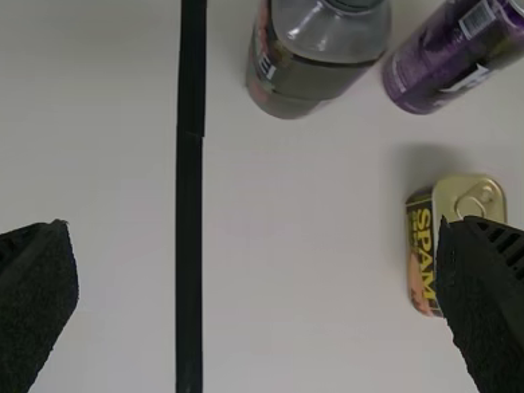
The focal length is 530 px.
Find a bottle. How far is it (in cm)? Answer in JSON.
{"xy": [324, 16], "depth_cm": 26.1}
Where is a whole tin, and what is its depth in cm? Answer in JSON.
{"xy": [458, 195], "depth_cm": 36.2}
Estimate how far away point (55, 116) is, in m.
0.357
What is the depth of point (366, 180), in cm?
40.0
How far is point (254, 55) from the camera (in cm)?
32.4
